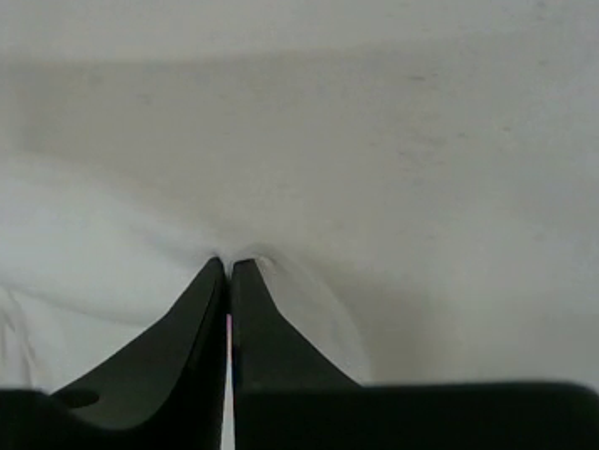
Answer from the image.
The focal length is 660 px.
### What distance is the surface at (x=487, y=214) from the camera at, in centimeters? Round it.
That's 27 cm.

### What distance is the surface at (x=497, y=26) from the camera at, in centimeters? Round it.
That's 27 cm.

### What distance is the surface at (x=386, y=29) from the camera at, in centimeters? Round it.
That's 30 cm.

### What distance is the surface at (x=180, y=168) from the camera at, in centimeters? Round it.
That's 37 cm.

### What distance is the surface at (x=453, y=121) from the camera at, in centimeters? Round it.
That's 28 cm.

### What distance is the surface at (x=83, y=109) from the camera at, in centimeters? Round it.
That's 42 cm.

